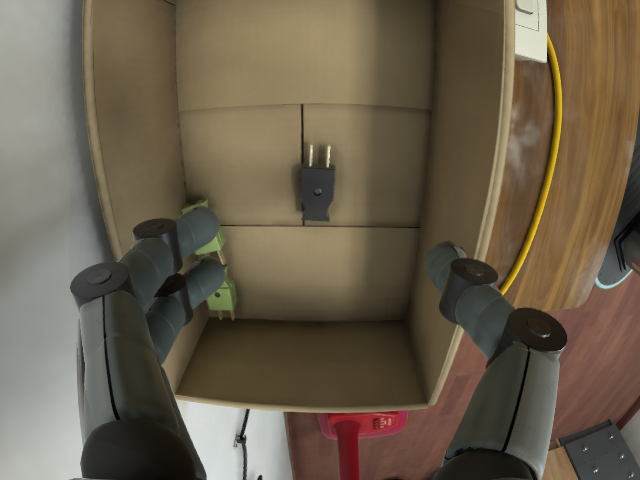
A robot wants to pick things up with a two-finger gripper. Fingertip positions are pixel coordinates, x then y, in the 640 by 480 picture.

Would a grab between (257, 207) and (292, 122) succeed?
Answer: No

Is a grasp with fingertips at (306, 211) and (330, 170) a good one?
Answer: No

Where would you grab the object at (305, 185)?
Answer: [[287, 177], [348, 182]]

